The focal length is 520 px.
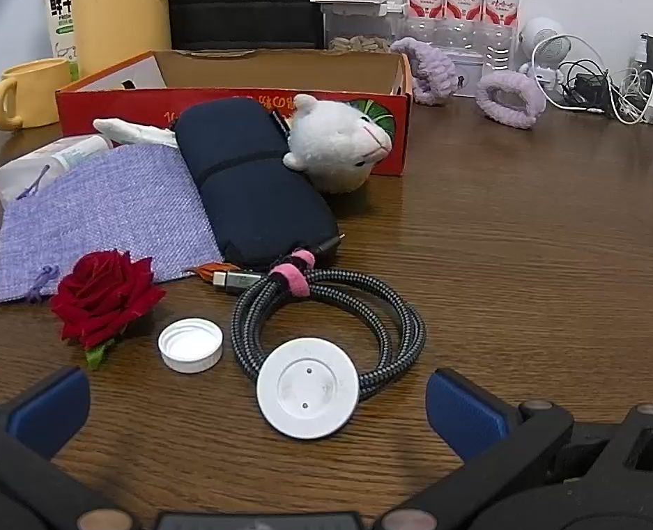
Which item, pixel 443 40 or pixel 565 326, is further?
pixel 443 40

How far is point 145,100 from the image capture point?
1.357ft

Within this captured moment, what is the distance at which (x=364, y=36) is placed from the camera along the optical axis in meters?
0.69

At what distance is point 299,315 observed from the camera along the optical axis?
0.27 metres

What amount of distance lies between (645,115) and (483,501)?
83.0 cm

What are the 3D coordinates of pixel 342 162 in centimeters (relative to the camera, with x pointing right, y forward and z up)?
(1.0, 30.8, 6.1)

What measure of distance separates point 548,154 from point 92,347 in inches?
18.66

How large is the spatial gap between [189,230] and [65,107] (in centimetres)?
24.0

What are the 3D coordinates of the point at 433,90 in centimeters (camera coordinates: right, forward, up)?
(14.1, 63.0, 22.2)

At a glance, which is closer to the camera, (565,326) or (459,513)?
(459,513)

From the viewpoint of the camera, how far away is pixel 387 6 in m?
0.65

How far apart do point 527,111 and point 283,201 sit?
40.3 centimetres

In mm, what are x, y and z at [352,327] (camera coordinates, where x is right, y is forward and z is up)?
(13, 262, -32)

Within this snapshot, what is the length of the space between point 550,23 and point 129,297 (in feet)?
2.50

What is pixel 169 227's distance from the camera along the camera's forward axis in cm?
29.7

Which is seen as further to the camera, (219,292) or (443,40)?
(443,40)

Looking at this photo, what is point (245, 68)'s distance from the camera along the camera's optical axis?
1.996 feet

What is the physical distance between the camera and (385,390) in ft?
0.74

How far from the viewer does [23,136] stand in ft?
1.76

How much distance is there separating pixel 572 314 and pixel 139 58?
1.812 feet

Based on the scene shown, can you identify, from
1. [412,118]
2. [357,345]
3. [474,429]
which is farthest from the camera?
[412,118]

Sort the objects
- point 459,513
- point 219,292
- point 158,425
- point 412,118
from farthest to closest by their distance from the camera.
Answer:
point 412,118
point 219,292
point 158,425
point 459,513

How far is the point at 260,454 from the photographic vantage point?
7.58 inches
